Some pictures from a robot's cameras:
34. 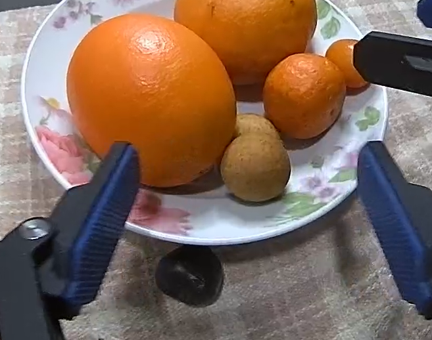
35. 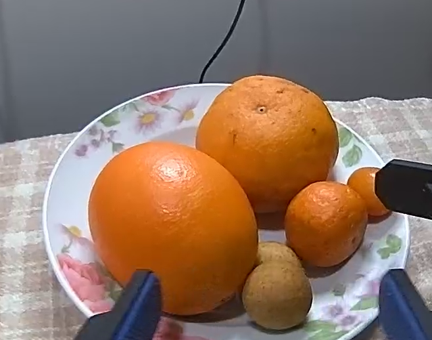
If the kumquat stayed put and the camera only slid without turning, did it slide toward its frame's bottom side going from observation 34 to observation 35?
No
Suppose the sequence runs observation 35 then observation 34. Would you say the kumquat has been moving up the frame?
Yes
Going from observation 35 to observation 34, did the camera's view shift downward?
Yes
